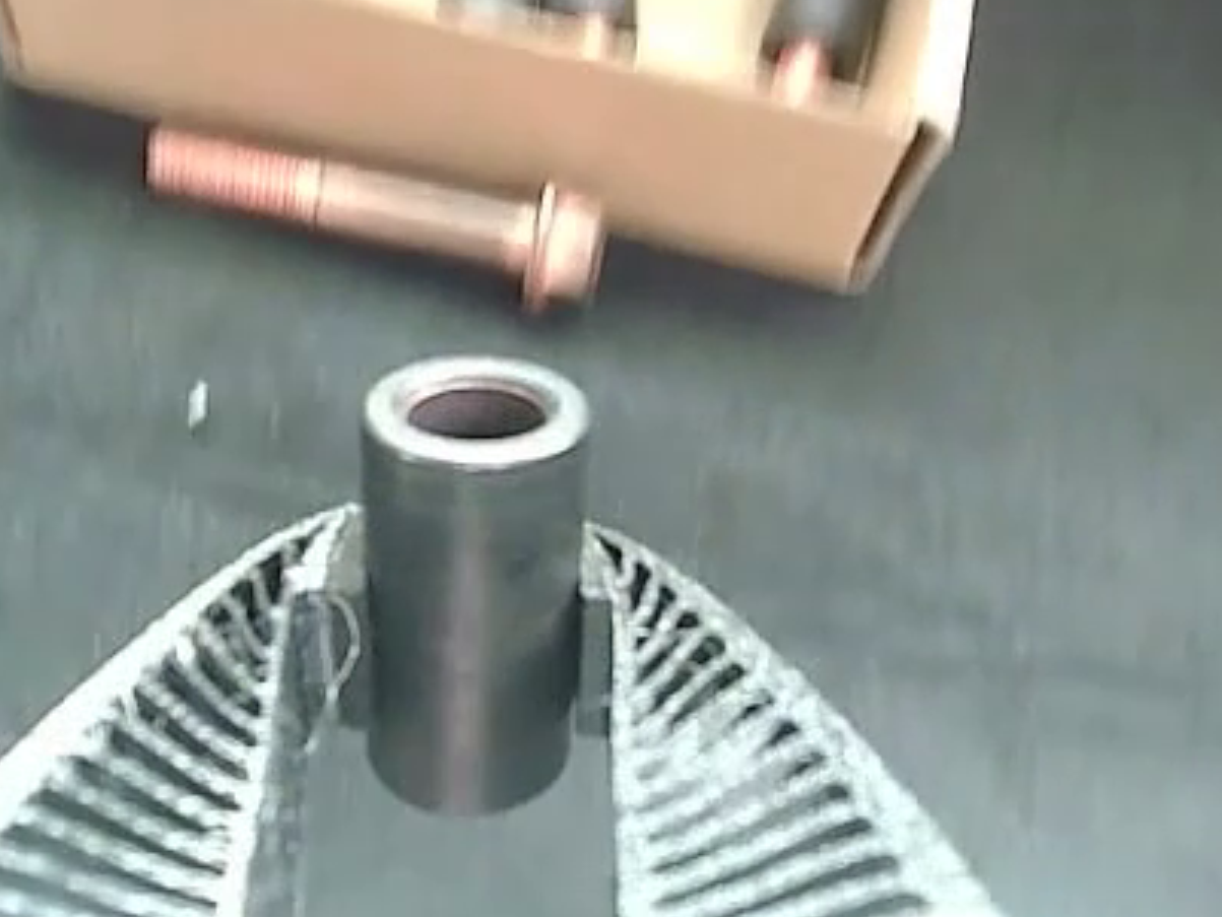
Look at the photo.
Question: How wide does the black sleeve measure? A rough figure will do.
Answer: around 2 cm

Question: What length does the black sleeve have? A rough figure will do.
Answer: around 4 cm

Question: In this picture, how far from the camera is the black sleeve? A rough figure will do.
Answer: around 11 cm

